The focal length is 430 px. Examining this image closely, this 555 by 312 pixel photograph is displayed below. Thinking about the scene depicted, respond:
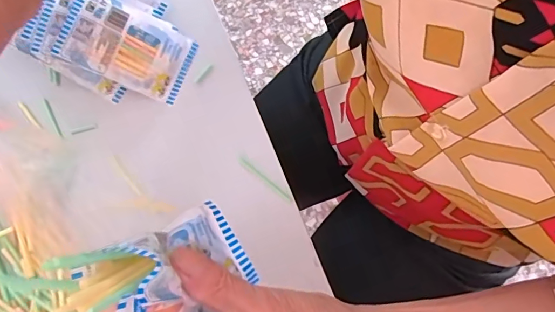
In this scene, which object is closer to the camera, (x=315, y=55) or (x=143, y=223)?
(x=143, y=223)

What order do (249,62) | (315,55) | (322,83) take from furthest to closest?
(249,62), (315,55), (322,83)

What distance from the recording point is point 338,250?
538 millimetres

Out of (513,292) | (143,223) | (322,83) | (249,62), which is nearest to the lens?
(513,292)

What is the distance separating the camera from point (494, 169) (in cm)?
24.4

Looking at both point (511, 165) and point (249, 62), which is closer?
point (511, 165)

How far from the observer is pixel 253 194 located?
38.7cm

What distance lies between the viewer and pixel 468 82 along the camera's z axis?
23.3cm

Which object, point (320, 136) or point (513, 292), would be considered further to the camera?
point (320, 136)

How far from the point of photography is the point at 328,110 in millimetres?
476

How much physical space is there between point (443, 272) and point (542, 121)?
32.3 cm

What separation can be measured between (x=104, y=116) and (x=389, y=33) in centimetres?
26.5

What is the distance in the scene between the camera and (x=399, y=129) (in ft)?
0.991

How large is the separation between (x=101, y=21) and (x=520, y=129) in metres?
0.328

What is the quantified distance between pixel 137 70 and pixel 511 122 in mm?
303

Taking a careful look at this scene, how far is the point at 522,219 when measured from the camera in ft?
0.798

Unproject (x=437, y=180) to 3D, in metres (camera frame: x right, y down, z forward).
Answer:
(0.112, 0.017, 0.294)

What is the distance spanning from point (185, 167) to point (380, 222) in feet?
0.883

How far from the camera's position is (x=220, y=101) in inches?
15.79

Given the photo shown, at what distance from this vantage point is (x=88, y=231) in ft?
1.170

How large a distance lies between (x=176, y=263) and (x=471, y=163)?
17.9 centimetres

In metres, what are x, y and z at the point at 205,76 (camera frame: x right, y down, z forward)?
(-0.066, -0.073, 0.403)

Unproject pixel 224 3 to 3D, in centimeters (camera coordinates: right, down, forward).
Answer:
(-14.5, -41.8, 118.2)
